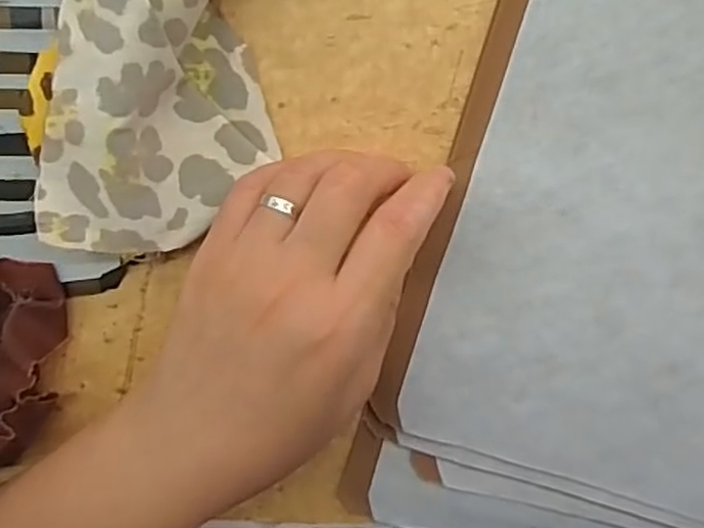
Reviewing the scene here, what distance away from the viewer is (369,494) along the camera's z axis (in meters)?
0.312

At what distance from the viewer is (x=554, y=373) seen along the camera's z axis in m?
0.300

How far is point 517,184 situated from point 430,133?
0.038 meters

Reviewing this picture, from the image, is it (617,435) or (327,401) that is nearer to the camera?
(327,401)

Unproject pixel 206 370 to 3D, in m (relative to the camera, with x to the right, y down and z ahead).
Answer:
(-0.048, 0.034, 0.236)

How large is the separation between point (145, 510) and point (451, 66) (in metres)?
0.192

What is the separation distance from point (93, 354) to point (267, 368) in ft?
0.354

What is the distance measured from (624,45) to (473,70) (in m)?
0.055

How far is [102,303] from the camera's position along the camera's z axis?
291 millimetres

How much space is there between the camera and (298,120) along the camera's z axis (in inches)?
10.80

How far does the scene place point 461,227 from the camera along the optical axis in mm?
282

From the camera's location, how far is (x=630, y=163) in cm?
27.8

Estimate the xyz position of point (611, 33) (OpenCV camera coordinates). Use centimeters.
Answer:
(9.5, -8.6, 26.4)

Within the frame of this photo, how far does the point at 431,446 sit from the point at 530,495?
49 mm

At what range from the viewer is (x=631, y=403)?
0.304 meters

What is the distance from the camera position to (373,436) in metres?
0.307

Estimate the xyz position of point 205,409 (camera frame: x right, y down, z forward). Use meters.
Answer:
(-0.048, 0.046, 0.235)

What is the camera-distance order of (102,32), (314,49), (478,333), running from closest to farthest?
1. (102,32)
2. (314,49)
3. (478,333)

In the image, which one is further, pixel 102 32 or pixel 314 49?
pixel 314 49

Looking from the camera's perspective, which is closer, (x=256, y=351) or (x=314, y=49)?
(x=256, y=351)

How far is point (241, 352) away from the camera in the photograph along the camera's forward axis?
0.755 ft

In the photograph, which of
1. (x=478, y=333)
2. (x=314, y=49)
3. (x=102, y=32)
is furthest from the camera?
(x=478, y=333)

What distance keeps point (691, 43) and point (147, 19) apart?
196 mm
